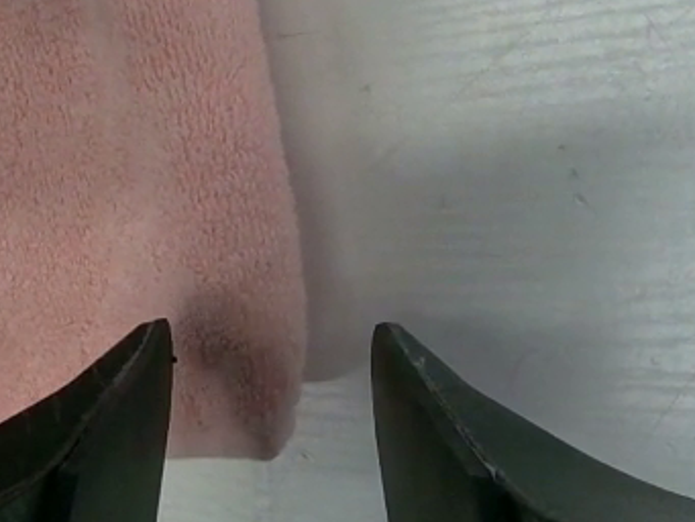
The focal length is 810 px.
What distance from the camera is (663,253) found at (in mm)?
159

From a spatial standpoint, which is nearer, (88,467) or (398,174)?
(88,467)

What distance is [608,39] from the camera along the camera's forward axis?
0.508 ft

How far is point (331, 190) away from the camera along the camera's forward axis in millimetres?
174

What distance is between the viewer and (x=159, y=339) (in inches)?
5.39

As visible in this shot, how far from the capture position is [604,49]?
15.5 centimetres

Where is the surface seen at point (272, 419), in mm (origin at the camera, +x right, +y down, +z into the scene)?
(-17, 35, 179)

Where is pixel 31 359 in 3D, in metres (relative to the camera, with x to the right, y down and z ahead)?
(-0.077, 0.024, 0.191)

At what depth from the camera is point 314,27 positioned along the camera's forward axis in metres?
0.169

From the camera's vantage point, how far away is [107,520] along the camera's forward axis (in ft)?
0.304

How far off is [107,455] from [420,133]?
0.325 feet

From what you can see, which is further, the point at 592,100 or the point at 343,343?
the point at 343,343

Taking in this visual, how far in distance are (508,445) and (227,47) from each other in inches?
4.23

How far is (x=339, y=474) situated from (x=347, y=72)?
90 mm

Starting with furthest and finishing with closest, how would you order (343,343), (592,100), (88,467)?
(343,343) > (592,100) > (88,467)

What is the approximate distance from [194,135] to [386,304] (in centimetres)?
5.5

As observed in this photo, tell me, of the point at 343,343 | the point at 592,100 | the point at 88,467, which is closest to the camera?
the point at 88,467

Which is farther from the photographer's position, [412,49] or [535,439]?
[412,49]

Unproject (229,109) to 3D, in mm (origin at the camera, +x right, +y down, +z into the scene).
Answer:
(-25, -32, 168)

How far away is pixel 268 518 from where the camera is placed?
0.192m

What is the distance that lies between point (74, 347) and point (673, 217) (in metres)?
0.134

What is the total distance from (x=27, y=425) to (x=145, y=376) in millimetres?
28

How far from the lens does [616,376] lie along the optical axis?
165mm
